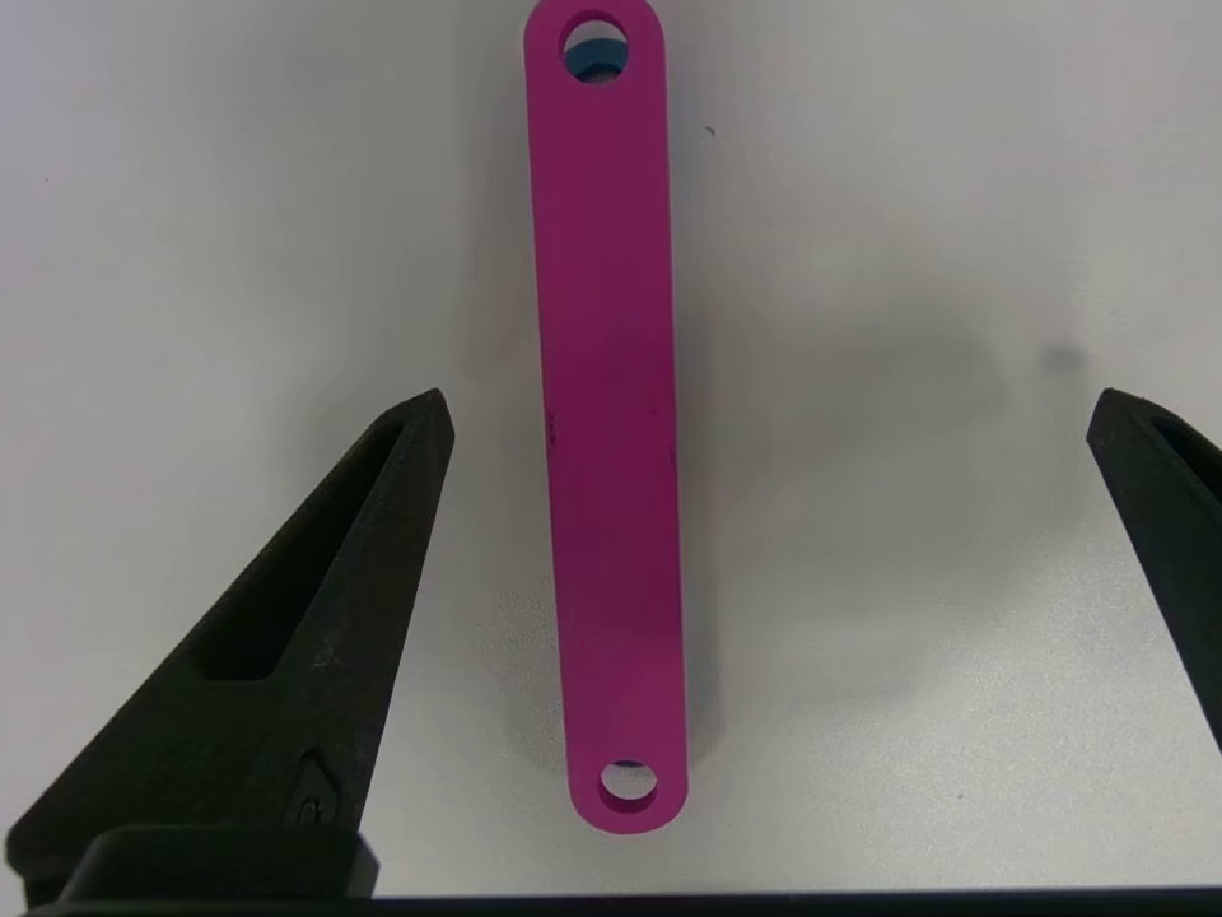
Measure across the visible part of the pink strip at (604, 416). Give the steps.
Actual span ~ 1.9 cm
Edges: (545, 419), (676, 413)
Span in the image = sqrt((676 - 545)**2 + (419 - 413)**2) = 131 px
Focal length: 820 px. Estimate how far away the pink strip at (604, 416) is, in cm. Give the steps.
Depth = focal length * actual span / span in the image = 820 * 1.9 / 131 = 11.9 cm
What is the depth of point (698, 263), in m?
0.133
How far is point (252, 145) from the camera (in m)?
0.129
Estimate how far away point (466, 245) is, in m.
0.132
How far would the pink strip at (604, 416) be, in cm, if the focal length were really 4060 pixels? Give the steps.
Depth = focal length * actual span / span in the image = 4060 * 1.9 / 131 = 58.9 cm
